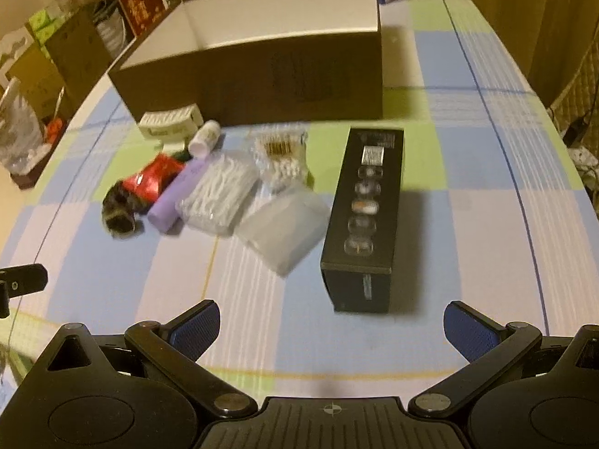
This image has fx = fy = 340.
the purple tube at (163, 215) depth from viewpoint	31 centimeters
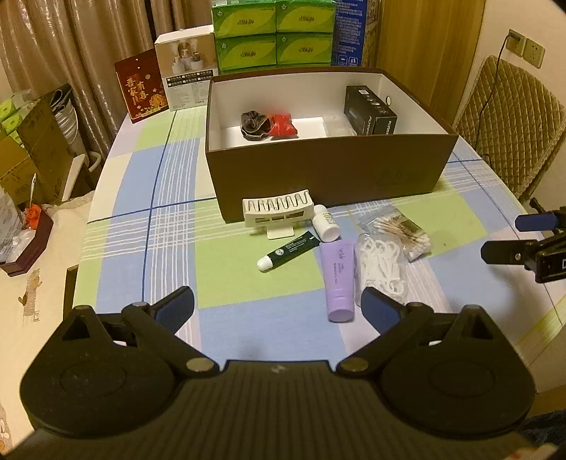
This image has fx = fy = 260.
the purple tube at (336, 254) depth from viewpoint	30 centimeters
